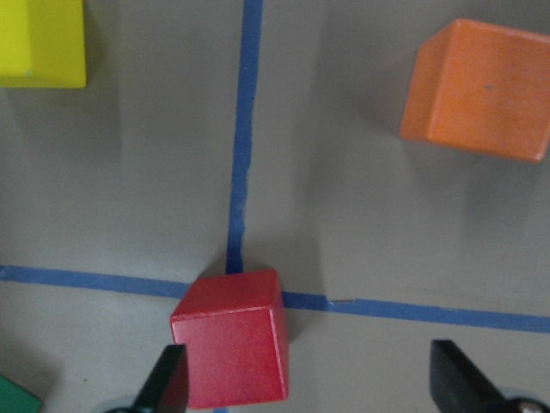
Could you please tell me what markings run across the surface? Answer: Blue lines run across the grey surface, one roughly vertical and one roughly horizontal.
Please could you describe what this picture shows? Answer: The picture looks down on a grey surface marked with blue lines, with yellow, orange and red blocks on it, part of a green object in the lower left corner, and two dark gripper fingers at the bottom edge.
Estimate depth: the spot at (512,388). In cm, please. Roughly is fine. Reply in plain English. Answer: The spot at (512,388) sits 23 cm from the camera.
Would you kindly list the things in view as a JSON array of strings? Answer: ["yellow block", "orange block", "red block", "green object partly in view", "blue lines", "grey surface", "dark gripper fingers"]
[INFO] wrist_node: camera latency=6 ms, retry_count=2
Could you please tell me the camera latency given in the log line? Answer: The camera latency in the log line is 6 ms.
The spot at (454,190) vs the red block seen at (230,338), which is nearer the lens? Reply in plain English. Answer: Between the spot at (454,190) and the red block seen at (230,338), the one more in the foreground is the red block seen at (230,338).
